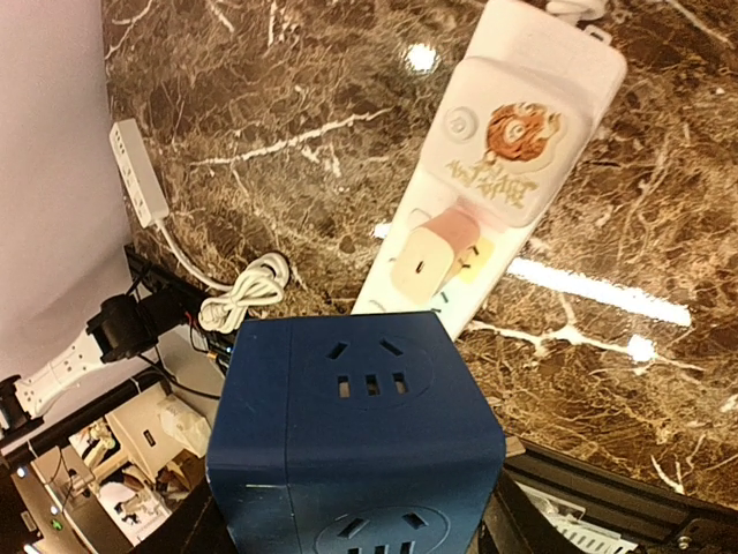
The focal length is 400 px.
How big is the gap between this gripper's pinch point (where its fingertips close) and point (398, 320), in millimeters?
44

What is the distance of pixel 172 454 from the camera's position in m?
0.83

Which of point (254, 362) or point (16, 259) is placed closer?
point (254, 362)

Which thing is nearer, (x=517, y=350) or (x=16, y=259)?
(x=517, y=350)

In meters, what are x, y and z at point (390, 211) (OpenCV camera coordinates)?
(0.024, -0.049, 0.291)

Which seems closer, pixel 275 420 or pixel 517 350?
pixel 275 420

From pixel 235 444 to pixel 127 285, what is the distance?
2.532ft

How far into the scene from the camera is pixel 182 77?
378 mm

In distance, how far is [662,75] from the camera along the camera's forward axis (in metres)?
0.15

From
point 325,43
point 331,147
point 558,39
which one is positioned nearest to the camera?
point 558,39

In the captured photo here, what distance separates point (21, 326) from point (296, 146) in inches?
24.44

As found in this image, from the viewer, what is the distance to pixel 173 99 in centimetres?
40.2

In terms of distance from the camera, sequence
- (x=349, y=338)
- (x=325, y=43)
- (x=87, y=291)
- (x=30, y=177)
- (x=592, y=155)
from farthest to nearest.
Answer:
1. (x=87, y=291)
2. (x=30, y=177)
3. (x=325, y=43)
4. (x=592, y=155)
5. (x=349, y=338)

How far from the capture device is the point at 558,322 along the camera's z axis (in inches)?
9.55

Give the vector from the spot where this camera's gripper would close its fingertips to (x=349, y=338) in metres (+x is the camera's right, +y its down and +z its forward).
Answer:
(-0.002, -0.036, 0.006)

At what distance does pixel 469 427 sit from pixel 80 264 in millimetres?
754

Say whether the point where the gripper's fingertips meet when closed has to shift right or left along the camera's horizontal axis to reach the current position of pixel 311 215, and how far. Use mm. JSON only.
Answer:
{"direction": "left", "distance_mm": 41}

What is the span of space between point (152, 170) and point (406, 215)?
41.5cm

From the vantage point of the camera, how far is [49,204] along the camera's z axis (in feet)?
1.71

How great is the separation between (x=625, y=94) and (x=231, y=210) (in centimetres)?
37.7

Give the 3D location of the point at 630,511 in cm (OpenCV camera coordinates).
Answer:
(24.2, 20.8, 25.1)

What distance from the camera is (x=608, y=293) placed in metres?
0.21

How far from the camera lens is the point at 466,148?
0.15 metres

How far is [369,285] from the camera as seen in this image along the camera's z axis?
0.29 metres

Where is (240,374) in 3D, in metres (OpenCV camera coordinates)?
(-0.027, 0.023, 0.088)

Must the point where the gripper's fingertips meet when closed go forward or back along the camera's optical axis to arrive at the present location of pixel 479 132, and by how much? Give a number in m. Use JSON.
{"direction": "forward", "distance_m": 0.049}

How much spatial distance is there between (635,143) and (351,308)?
266 mm
